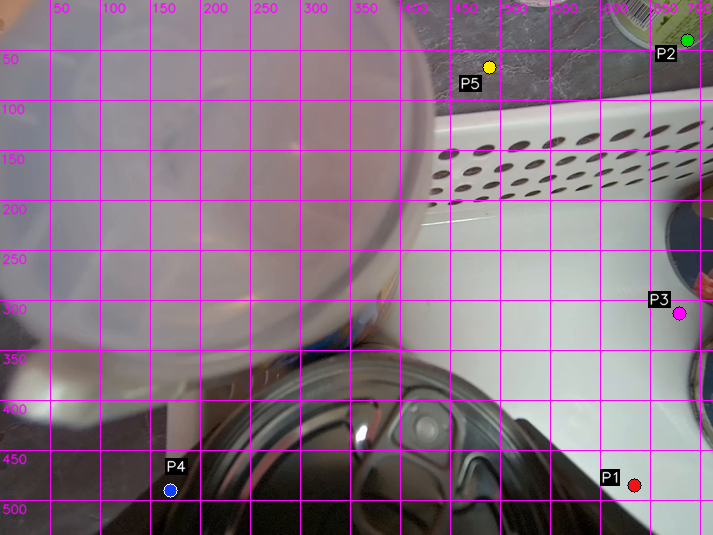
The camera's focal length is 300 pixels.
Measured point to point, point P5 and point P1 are 254 mm apart.
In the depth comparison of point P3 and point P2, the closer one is point P3.
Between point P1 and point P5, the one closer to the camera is point P1.
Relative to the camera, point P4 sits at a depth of 70 mm.
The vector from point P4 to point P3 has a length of 252 mm.
